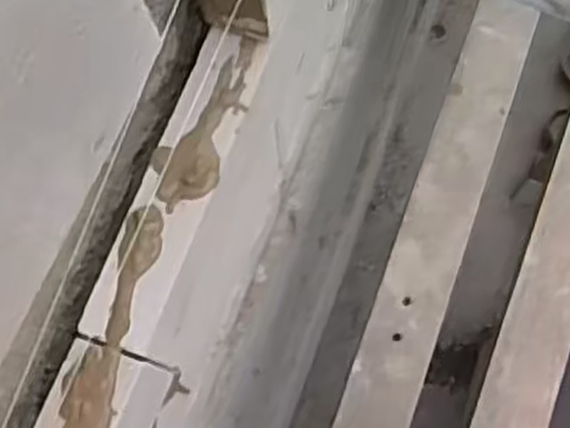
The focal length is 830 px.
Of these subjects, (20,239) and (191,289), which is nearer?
(20,239)

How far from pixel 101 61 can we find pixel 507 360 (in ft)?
3.410

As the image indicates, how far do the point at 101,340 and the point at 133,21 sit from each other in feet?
1.536

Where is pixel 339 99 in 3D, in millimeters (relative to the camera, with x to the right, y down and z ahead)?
(110, -232, 1663)

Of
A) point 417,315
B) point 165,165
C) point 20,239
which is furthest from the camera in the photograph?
point 417,315

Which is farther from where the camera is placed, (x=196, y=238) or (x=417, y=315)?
(x=417, y=315)

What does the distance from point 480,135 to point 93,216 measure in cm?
73.6

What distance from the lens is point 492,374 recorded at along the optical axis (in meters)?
1.319

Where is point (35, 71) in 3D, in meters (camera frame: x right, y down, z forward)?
(-0.114, -0.066, 0.387)

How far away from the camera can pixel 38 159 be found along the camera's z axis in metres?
0.424

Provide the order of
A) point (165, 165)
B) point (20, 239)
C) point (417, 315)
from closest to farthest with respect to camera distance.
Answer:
1. point (20, 239)
2. point (165, 165)
3. point (417, 315)

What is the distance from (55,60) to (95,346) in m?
0.503

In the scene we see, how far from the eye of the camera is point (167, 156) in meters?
0.899

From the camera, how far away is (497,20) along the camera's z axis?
1.459m

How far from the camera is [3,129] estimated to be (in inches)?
14.98

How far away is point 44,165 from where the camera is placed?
434mm

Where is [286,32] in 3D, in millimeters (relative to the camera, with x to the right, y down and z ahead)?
(3, -220, 995)

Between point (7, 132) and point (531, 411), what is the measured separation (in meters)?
1.111

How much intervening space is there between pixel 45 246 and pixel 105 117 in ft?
0.262

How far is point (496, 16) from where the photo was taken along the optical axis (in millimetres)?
1458

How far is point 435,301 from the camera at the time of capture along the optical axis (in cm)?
136.9

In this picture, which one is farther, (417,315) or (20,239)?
(417,315)

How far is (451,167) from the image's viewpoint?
1.420 metres
